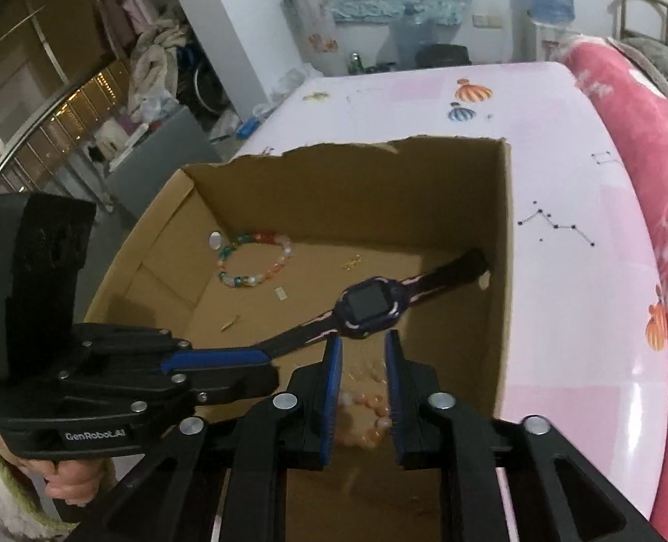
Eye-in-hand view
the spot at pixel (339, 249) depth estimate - 29.1 centimeters.
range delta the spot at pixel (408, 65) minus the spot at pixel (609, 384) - 133.5 centimeters.
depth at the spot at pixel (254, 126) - 161.3 centimeters.
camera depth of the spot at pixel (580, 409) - 13.9 centimeters.
